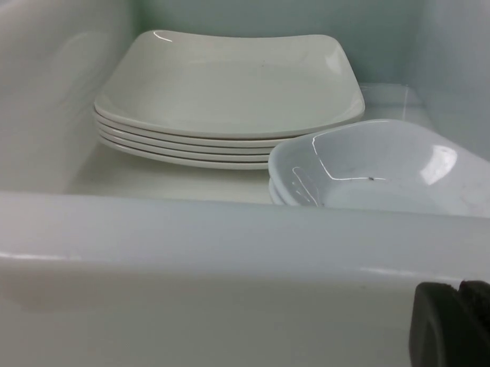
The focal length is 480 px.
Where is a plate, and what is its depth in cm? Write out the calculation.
Location: (198, 86)
Opposite edges: (107, 82), (359, 89)
Size in the image = √((359 - 107)² + (89 - 82)²) = 252 px
True size ≈ 23.7 cm
Depth = focal length × true size / size in the image = 480 × 23.7 / 252 = 45.1 cm
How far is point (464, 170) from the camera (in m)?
0.270
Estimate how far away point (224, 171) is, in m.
0.415
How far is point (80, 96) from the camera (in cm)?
42.2
